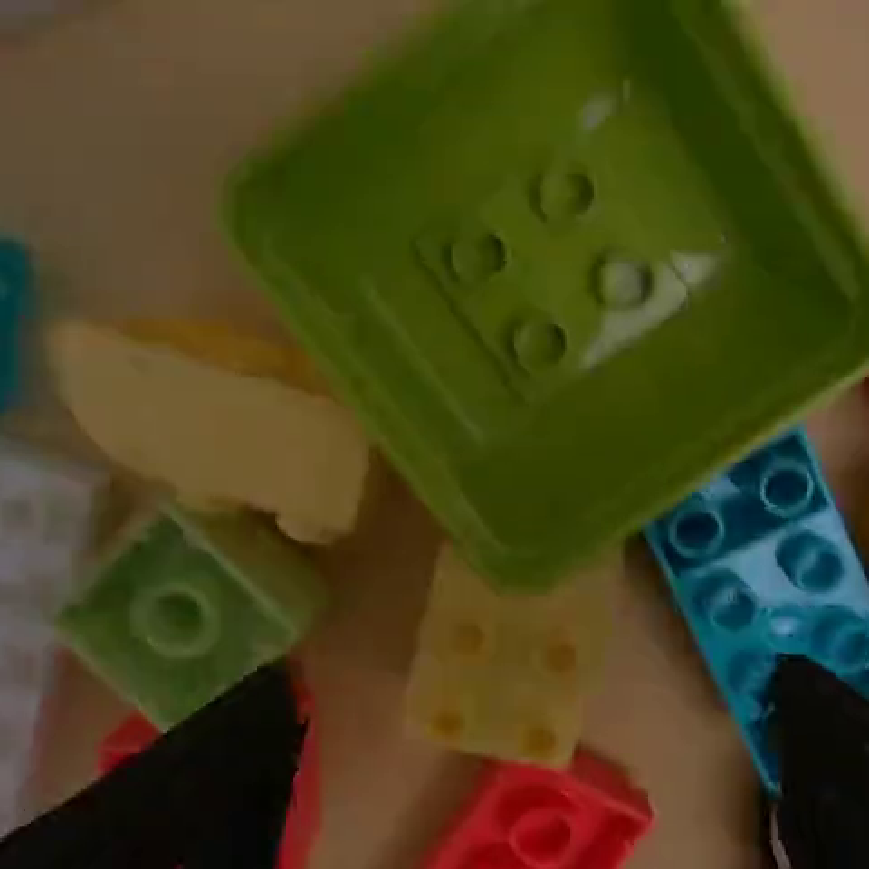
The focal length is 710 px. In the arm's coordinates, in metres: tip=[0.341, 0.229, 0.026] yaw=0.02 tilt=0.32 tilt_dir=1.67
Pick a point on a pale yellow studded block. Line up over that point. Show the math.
Pale yellow studded block: pixel (516, 659)
Going straight down, the gripper lands at: (541, 608)
Error right in the image ≈ -0.004 m
Error up in the image ≈ -0.010 m
Image right, in the arm's axes = (cos(yaw), sin(yaw)) = (cos(0.02), sin(0.02)) = (1.000, 0.020)
Image up, in the arm's axes = (-sin(yaw), cos(yaw)) = (-0.020, 1.000)
Move = error right × image right + error up × image up = -0.004 × (1.000, 0.020) + (-0.010) × (-0.020, 1.000) = (-0.004, -0.010) m
New position = tip + move = (0.341, 0.229) + (-0.004, -0.010) = (0.337, 0.219) m
Distance to move = √((-0.004)² + (-0.010)²) = 0.011 m
Lined up already (within 0.02 m)? 0.011 < 0.02, so yes
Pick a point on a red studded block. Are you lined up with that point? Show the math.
Red studded block: pixel (547, 815)
Going straight down, the gripper lands at: (541, 608)
Error right in the image ≈ 0.001 m
Error up in the image ≈ -0.048 m
Image right, in the arm's axes = (cos(yaw), sin(yaw)) = (cos(0.02), sin(0.02)) = (1.000, 0.020)
Image up, in the arm's axes = (-sin(yaw), cos(yaw)) = (-0.020, 1.000)
Move = error right × image right + error up × image up = 0.001 × (1.000, 0.020) + (-0.048) × (-0.020, 1.000) = (0.002, -0.048) m
New position = tip + move = (0.341, 0.229) + (0.002, -0.048) = (0.343, 0.181) m
Distance to move = √(0.002² + (-0.048)²) = 0.048 m
Lined up (within 0.02 m)? 0.048 ≥ 0.02, so no
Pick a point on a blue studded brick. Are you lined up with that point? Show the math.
Blue studded brick: pixel (781, 580)
Going straight down, the gripper lands at: (541, 608)
Error right in the image ≈ 0.043 m
Error up in the image ≈ 0.005 m
Image right, in the arm's axes = (cos(yaw), sin(yaw)) = (cos(0.02), sin(0.02)) = (1.000, 0.020)
Image up, in the arm's axes = (-sin(yaw), cos(yaw)) = (-0.020, 1.000)
Move = error right × image right + error up × image up = 0.043 × (1.000, 0.020) + 0.005 × (-0.020, 1.000) = (0.043, 0.006) m
New position = tip + move = (0.341, 0.229) + (0.043, 0.006) = (0.384, 0.235) m
Distance to move = √(0.043² + 0.006²) = 0.043 m
Lined up (within 0.02 m)? 0.043 ≥ 0.02, so no
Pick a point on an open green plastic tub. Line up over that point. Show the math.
Open green plastic tub: pixel (563, 290)
Going straight down, the gripper lands at: (541, 608)
Error right in the image ≈ 0.004 m
Error up in the image ≈ 0.055 m
Image right, in the arm's axes = (cos(yaw), sin(yaw)) = (cos(0.02), sin(0.02)) = (1.000, 0.020)
Image up, in the arm's axes = (-sin(yaw), cos(yaw)) = (-0.020, 1.000)
Move = error right × image right + error up × image up = 0.004 × (1.000, 0.020) + 0.055 × (-0.020, 1.000) = (0.003, 0.055) m
New position = tip + move = (0.341, 0.229) + (0.003, 0.055) = (0.344, 0.284) m
Distance to move = √(0.003² + 0.055²) = 0.055 m
Lined up already (within 0.02 m)? 0.055 ≥ 0.02, so no
